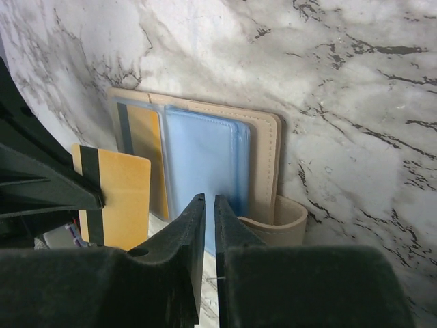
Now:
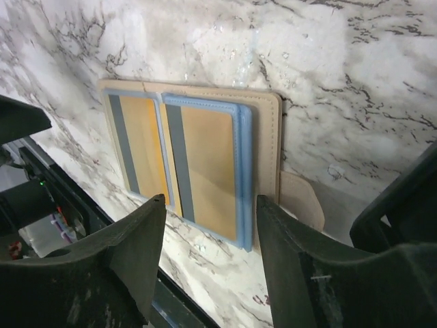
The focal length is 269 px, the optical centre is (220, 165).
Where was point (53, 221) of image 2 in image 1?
[67, 227]
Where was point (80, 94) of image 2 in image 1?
[108, 130]
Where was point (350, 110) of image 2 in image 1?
[393, 243]
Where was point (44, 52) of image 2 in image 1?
[78, 82]
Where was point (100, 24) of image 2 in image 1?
[136, 77]
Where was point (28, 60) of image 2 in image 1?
[61, 83]
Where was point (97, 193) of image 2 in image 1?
hidden
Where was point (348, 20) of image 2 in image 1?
[406, 161]
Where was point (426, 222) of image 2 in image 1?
moved
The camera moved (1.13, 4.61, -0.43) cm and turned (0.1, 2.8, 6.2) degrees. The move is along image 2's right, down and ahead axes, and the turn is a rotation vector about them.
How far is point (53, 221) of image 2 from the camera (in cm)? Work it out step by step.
Same point in image 1: (67, 227)
Lens distortion: small
Corrected for the turn = (67, 227) rotated by (-0.1, -2.8, -6.2) degrees = (57, 247)
Parallax in y = 247 - 221 = 26 px
Pixels from centre = 247 - 165 = 82 px
Depth = (focal length × move down - pixels from centre × move ahead) / parallax = (269 × 4.61 - 82 × (-0.43)) / 26 = (1240.09 - (-35.26)) / 26 = 1275.35 / 26 = 49.1 cm
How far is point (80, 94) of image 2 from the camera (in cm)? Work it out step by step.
Same point in image 1: (108, 130)
Lens distortion: small
Corrected for the turn = (108, 130) rotated by (-0.1, -2.8, -6.2) degrees = (89, 143)
Parallax in y = 143 - 94 = 49 px
Pixels from centre = 143 - 165 = -22 px
Depth = (focal length × move down - pixels from centre × move ahead) / parallax = (269 × 4.61 - (-22) × (-0.43)) / 49 = (1240.09 - 9.46) / 49 = 1230.63 / 49 = 25.1 cm
